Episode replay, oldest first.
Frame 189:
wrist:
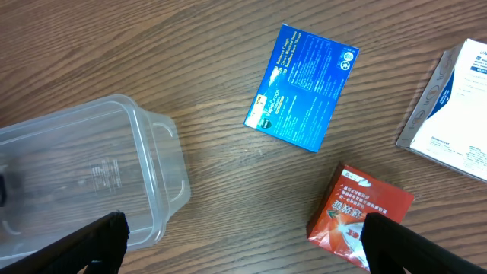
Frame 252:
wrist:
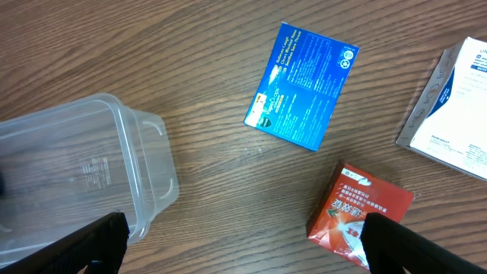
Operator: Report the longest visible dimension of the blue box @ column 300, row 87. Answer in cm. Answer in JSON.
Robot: {"answer_cm": 11.1}
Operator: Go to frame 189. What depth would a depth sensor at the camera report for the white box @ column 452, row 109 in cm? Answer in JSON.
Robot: {"answer_cm": 22.0}
